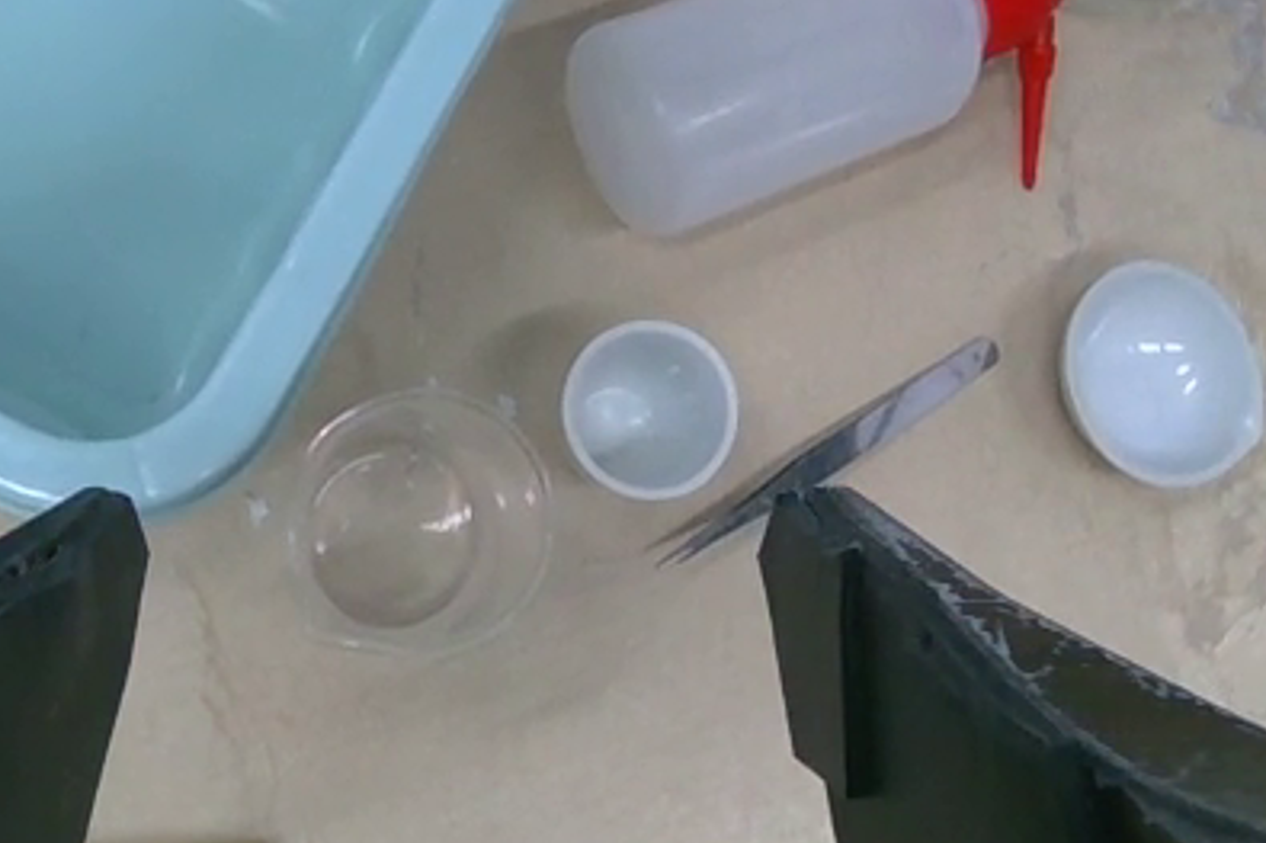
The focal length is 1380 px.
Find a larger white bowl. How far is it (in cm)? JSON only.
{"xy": [1161, 376], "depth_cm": 40.3}
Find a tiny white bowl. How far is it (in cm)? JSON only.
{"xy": [652, 408], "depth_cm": 35.4}
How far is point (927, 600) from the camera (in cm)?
10.8
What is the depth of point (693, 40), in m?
0.354
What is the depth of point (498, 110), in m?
0.391
